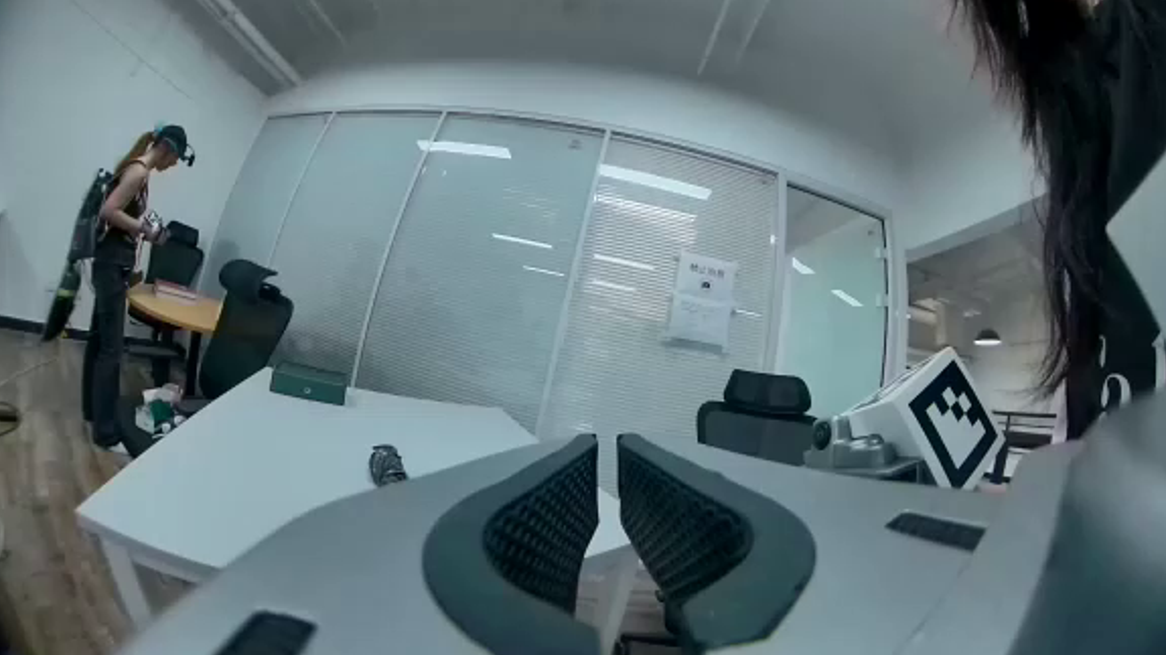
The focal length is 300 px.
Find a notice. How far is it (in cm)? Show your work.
Location: (706, 309)
Edges: (695, 340), (711, 259)
Apparent size = √((711 − 695)² + (340 − 259)²) = 83 px
True size ≈ 43.8 cm
Depth = focal length × true size ÷ apparent size = 300 × 43.8 ÷ 83 = 158.3 cm
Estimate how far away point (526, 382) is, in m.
1.43
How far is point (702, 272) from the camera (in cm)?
155.3
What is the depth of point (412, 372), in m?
1.41
